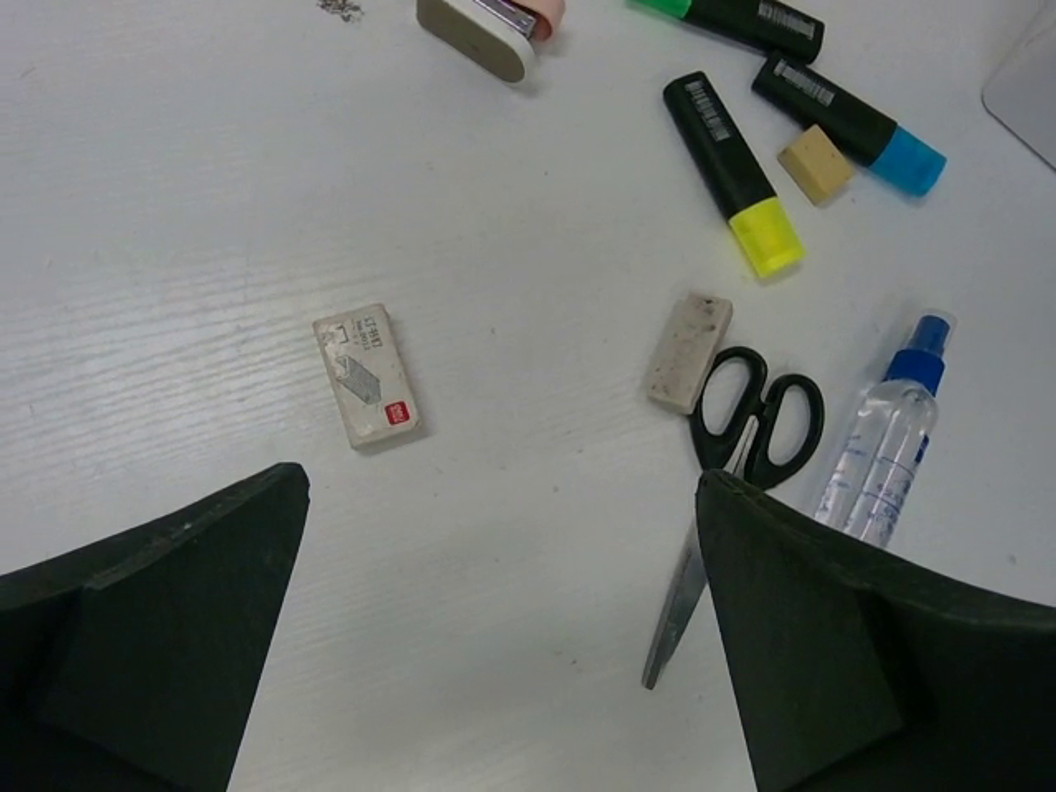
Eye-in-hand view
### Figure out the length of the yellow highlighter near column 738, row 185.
0.104 metres

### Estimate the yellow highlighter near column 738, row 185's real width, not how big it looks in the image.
0.025 metres

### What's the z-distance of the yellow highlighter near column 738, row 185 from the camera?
0.302 metres

